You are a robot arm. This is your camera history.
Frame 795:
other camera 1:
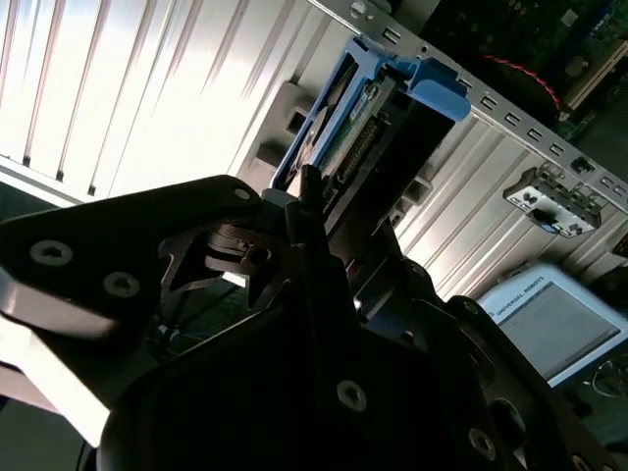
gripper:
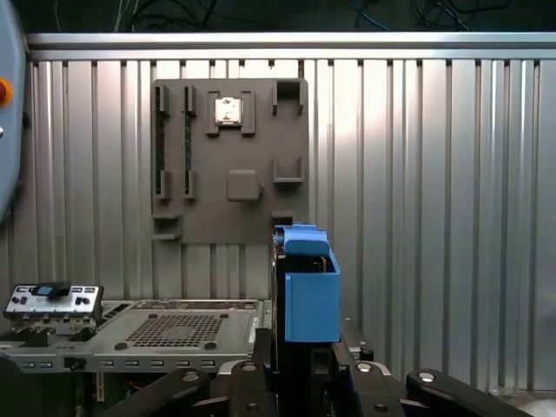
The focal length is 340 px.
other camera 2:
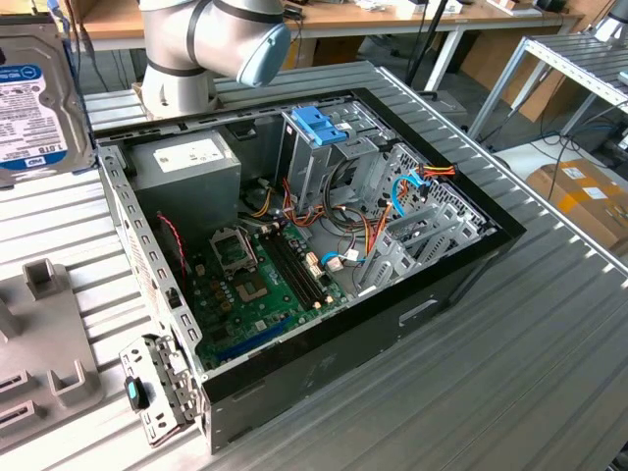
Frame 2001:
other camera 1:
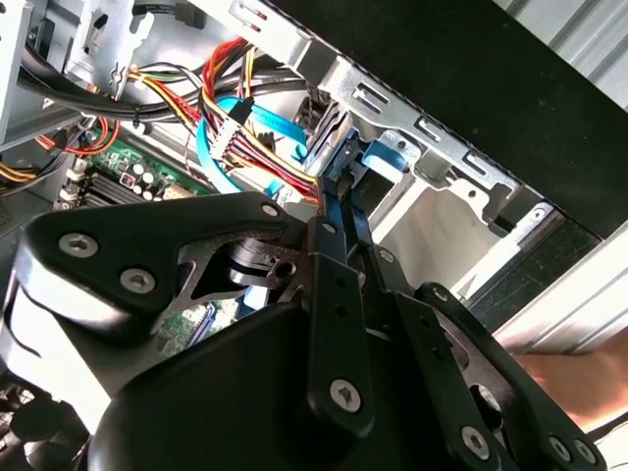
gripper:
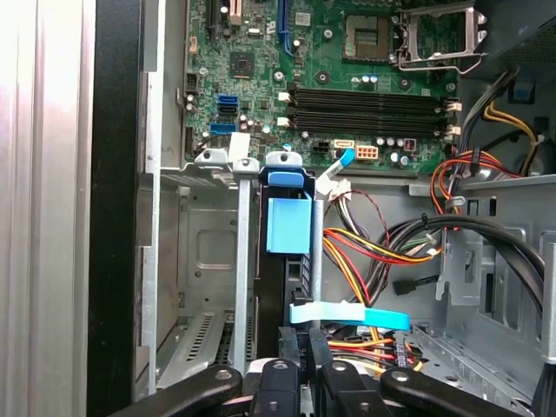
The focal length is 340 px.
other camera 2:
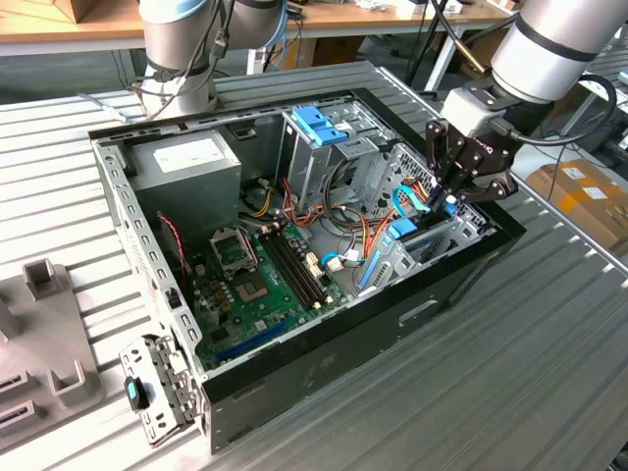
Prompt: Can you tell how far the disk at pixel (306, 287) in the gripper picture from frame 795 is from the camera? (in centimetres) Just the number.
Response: 12.0

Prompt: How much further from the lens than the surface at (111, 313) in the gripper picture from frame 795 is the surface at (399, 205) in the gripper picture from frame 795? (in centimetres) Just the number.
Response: 6.1

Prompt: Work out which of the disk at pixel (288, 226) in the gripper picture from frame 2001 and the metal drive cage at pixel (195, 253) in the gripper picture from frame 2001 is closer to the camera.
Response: disk

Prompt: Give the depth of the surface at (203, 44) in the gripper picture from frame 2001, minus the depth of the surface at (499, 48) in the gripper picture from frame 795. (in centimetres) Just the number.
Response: -16.3

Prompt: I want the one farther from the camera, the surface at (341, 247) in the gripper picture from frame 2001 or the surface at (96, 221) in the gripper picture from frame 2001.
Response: surface at (341, 247) in the gripper picture from frame 2001

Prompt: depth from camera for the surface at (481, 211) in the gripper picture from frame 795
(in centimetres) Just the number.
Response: 46.5

